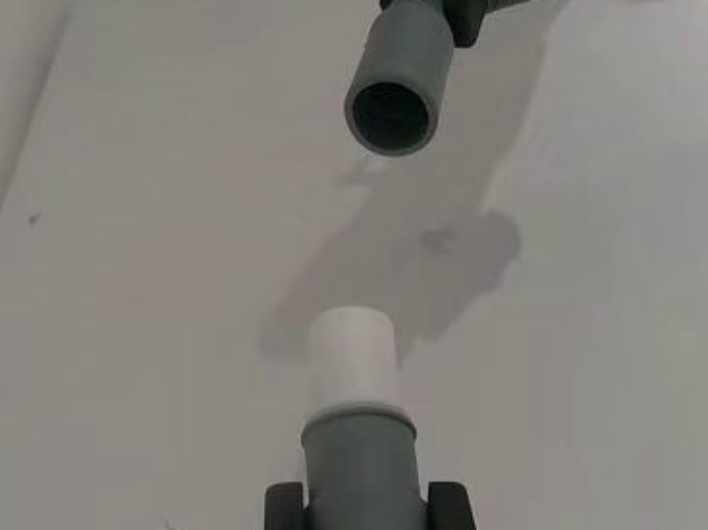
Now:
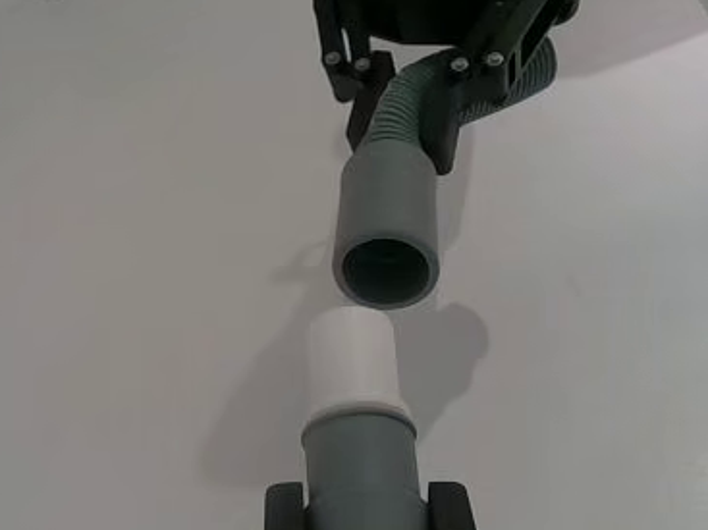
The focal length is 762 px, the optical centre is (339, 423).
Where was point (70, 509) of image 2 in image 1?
[147, 433]
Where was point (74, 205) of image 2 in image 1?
[165, 151]
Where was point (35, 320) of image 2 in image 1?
[124, 259]
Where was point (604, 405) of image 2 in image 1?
[666, 358]
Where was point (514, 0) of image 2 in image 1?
out of view
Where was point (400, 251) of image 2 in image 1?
moved
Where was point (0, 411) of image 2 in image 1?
[88, 341]
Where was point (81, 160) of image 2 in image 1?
[174, 108]
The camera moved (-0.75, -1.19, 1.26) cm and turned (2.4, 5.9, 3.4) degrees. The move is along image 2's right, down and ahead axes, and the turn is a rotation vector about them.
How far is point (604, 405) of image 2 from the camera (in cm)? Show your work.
In image 1: (666, 358)
Lens distortion: small
Corrected for the turn = (666, 358) rotated by (-2.4, -5.9, -3.4) degrees = (573, 376)
Disparity in x = 573 - 604 = -31 px
Pixels from centre = 573 - 339 = 234 px
Depth = (focal length × move right - pixels from centre × move ahead) / disparity = (762 × (-0.75) - 234 × 1.26) / (-31) = (-571.5 - 294.84) / (-31) = -866.34 / (-31) = 27.9 cm
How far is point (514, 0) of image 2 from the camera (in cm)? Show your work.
In image 1: out of view, so can't triangulate
Depth by eye ≈ 21.8 cm
